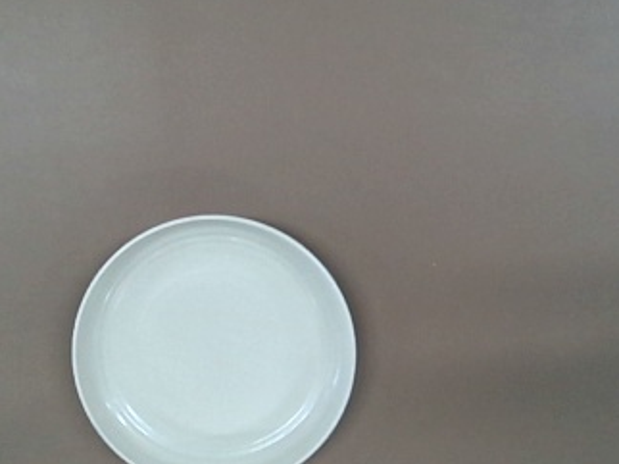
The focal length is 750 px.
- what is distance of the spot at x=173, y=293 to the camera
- 532 mm or so.
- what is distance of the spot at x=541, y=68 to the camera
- 528 mm or so.
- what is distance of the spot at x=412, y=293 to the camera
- 543 mm or so.
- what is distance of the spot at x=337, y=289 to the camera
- 516 mm or so.
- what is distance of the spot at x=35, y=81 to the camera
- 519 mm or so.
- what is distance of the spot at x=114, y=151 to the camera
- 526 mm or so.
